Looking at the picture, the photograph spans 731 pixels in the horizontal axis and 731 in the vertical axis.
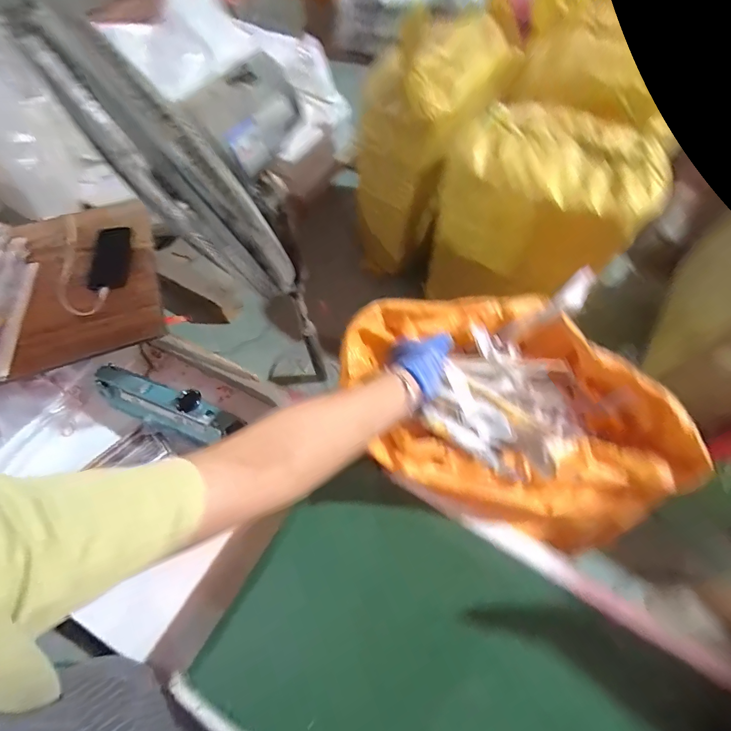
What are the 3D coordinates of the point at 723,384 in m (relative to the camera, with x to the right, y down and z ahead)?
(0.921, 0.048, 1.027)

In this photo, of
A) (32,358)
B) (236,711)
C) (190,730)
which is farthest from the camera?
(32,358)

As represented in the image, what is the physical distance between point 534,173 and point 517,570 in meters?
0.76

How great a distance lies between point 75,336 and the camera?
0.79m

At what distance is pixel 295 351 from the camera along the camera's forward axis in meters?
1.46

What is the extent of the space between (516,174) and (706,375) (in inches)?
28.57

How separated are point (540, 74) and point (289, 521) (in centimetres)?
123.2

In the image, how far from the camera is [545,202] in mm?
852

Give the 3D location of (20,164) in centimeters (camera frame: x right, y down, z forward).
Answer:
(-107.6, -62.6, 124.1)

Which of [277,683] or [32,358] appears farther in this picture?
[32,358]

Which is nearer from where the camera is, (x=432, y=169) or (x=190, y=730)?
(x=190, y=730)

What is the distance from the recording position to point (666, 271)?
128.9 centimetres

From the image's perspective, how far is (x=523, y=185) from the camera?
38.48 inches

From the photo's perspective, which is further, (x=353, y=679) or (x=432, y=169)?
(x=432, y=169)

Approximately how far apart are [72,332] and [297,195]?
3.797 ft

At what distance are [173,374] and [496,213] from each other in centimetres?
92.2

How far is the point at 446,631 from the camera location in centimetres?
55.7

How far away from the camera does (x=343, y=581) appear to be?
600mm

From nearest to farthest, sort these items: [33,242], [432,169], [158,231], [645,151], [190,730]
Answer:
1. [190,730]
2. [645,151]
3. [33,242]
4. [432,169]
5. [158,231]

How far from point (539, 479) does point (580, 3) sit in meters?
1.25

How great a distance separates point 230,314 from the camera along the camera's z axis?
5.207 ft

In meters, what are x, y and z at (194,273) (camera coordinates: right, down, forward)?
(-0.658, -0.351, 1.527)

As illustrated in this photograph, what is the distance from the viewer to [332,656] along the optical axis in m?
0.56
